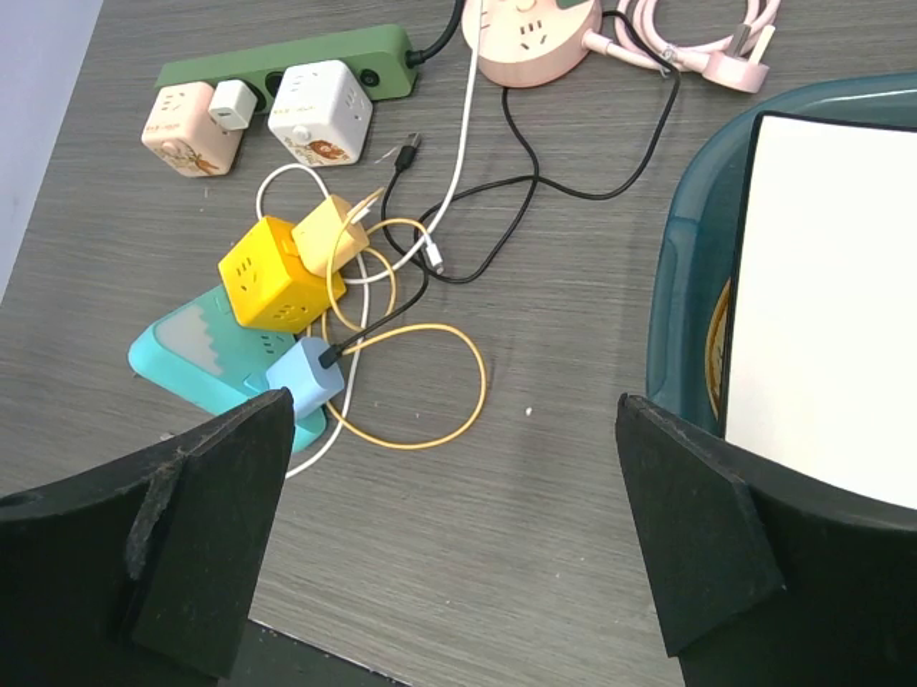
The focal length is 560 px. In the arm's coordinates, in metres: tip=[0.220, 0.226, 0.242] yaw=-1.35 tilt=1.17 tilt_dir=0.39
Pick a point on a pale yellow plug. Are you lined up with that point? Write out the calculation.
Pale yellow plug: pixel (317, 232)
Where the gripper would land, going straight down: (589, 459)
Gap right in the image ≈ -0.169 m
Gap up in the image ≈ 0.155 m
Image right, in the arm's axes = (cos(yaw), sin(yaw)) = (cos(-1.35), sin(-1.35)) = (0.219, -0.976)
Image up, in the arm's axes = (-sin(yaw), cos(yaw)) = (0.976, 0.219)
Move = gap right * image right + gap up * image up = -0.169 * (0.219, -0.976) + 0.155 * (0.976, 0.219) = (0.114, 0.199) m
Goal = tip + move = (0.220, 0.226) + (0.114, 0.199) = (0.334, 0.425) m
Length of the move = sqrt(0.114^2 + 0.199^2) = 0.229 m
Lined up (within 0.02 m)? 0.229 >= 0.02, so no
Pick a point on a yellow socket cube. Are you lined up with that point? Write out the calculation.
Yellow socket cube: pixel (275, 296)
Where the gripper would land, going straight down: (589, 459)
Gap right in the image ≈ -0.198 m
Gap up in the image ≈ 0.110 m
Image right, in the arm's axes = (cos(yaw), sin(yaw)) = (cos(-1.35), sin(-1.35)) = (0.219, -0.976)
Image up, in the arm's axes = (-sin(yaw), cos(yaw)) = (0.976, 0.219)
Move = gap right * image right + gap up * image up = -0.198 * (0.219, -0.976) + 0.110 * (0.976, 0.219) = (0.064, 0.217) m
Goal = tip + move = (0.220, 0.226) + (0.064, 0.217) = (0.284, 0.443) m
Length of the move = sqrt(0.064^2 + 0.217^2) = 0.226 m
Lined up (within 0.02 m)? 0.226 >= 0.02, so no
